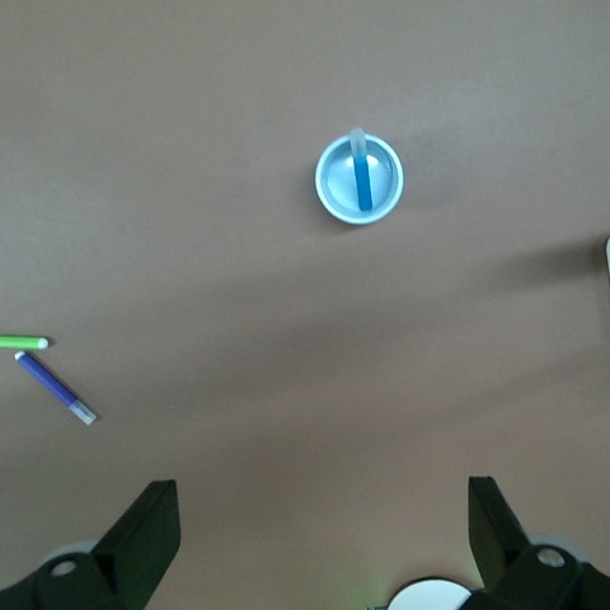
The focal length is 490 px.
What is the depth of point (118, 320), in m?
0.65
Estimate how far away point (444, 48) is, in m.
0.56
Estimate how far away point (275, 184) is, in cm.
60.4
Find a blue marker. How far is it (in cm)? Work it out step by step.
Location: (27, 361)
Opposite edges: (17, 352), (93, 421)
Span in pixels = √((93 - 17)² + (421 - 352)²) = 103 px
True span ≈ 13.4 cm
Distance = focal length × true span / span in pixels = 490 × 13.4 / 103 = 63.7 cm
